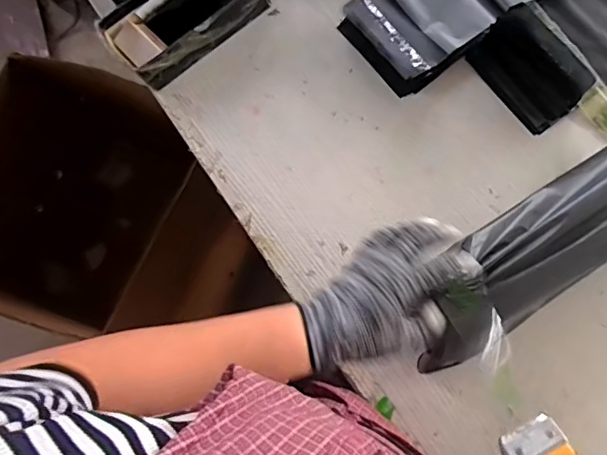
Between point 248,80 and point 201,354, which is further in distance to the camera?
point 248,80

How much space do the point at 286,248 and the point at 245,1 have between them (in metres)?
0.357

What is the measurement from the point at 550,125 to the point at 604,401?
13.55 inches

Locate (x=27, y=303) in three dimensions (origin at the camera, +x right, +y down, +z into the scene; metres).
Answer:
(-0.786, 0.208, 1.569)

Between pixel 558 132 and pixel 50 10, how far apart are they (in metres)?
1.882

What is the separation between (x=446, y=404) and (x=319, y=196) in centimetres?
29.5

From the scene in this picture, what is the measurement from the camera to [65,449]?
22.7cm

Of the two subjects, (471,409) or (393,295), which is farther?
(471,409)

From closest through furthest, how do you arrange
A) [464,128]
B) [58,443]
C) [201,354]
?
1. [58,443]
2. [201,354]
3. [464,128]

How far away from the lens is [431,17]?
0.636 metres

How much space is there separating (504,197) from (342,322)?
30.8 cm

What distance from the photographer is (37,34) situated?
6.164 ft

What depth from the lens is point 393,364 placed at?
569 millimetres

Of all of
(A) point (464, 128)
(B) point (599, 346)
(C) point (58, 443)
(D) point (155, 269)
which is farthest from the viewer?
(D) point (155, 269)

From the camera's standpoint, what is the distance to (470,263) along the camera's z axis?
0.443 meters

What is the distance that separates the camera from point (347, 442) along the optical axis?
0.302 metres

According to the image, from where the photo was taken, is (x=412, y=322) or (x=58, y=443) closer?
(x=58, y=443)

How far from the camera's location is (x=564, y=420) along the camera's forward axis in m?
0.525

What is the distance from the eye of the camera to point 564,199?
0.492 meters

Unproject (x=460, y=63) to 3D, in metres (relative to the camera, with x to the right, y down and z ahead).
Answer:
(0.223, -0.234, 0.630)

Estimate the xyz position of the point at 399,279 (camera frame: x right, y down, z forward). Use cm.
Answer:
(8.8, 4.5, 42.4)

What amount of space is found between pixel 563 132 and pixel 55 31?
1.851 m

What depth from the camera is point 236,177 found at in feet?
2.156
